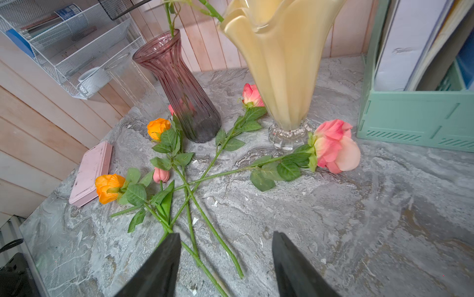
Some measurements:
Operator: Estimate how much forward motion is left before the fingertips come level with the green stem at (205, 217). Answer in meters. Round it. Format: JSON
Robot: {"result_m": 0.15}
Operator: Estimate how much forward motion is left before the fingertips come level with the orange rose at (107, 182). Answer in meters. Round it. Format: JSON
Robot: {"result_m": 0.24}
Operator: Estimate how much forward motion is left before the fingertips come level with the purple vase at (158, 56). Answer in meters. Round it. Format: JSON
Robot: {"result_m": 0.25}
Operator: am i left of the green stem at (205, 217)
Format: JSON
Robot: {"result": false}
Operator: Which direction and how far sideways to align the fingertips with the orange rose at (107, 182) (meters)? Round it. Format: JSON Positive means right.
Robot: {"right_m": -0.28}
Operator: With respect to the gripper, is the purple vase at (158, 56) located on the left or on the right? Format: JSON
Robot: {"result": "left"}
